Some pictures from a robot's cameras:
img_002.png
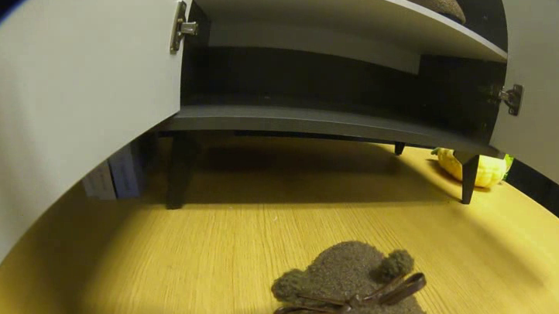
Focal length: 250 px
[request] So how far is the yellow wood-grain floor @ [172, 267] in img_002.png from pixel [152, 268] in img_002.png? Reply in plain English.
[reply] It's about 0.8 in.
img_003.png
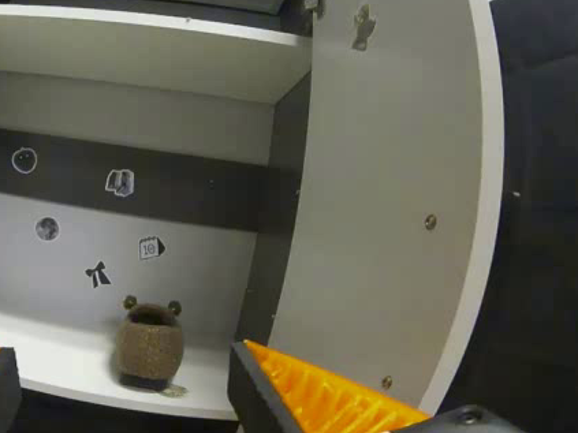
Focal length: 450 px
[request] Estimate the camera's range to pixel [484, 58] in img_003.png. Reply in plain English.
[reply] The depth is 7.7 in.
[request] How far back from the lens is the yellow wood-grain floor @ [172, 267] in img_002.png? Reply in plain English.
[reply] 8.1 in.
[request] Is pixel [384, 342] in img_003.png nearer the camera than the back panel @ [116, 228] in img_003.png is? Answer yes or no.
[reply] Yes.
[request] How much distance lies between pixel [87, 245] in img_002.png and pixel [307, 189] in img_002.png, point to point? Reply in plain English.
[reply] Approximately 13.1 in.
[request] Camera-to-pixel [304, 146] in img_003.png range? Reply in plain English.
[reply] It's 19.3 in away.
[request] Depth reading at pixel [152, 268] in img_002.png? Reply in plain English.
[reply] I'd estimate 7.8 in.
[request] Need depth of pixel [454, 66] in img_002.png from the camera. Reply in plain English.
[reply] Somewhere near 15.8 in.
